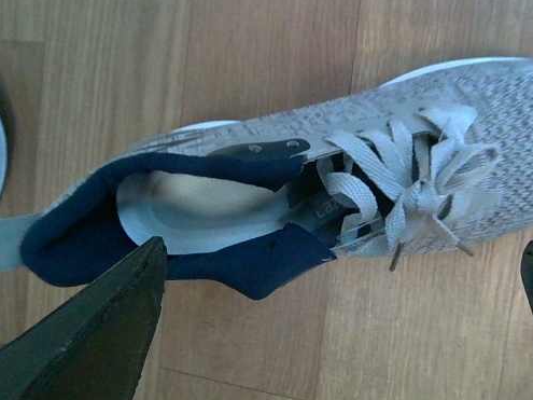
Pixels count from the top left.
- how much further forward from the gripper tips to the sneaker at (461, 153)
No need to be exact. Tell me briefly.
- 59 millimetres in the pointing direction.
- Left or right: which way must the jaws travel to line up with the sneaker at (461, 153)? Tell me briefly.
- Right, I think.
